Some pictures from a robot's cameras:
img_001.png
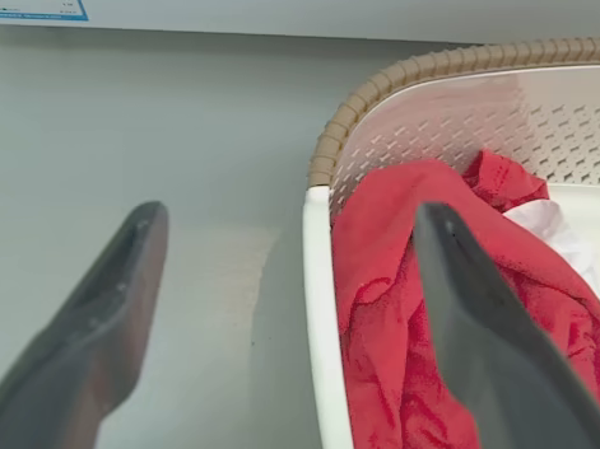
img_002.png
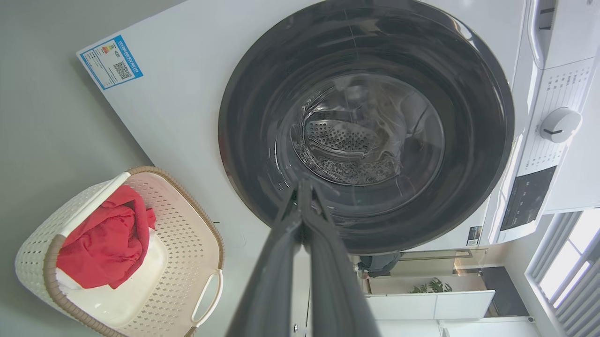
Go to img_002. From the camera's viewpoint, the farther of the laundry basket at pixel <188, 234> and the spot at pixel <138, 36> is the laundry basket at pixel <188, 234>.
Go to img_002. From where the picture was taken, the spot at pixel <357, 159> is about 466 mm away.
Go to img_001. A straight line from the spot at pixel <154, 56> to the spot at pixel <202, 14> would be 77 mm long.
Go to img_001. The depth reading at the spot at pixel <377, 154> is 303 mm.
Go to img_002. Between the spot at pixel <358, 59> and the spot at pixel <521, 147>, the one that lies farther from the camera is the spot at pixel <521, 147>.
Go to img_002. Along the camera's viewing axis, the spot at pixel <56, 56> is 357 mm out.
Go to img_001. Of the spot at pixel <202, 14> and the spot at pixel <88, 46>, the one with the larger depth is the spot at pixel <88, 46>.
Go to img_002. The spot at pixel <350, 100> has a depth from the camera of 382 mm.
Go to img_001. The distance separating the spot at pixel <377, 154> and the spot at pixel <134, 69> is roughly 198 mm.
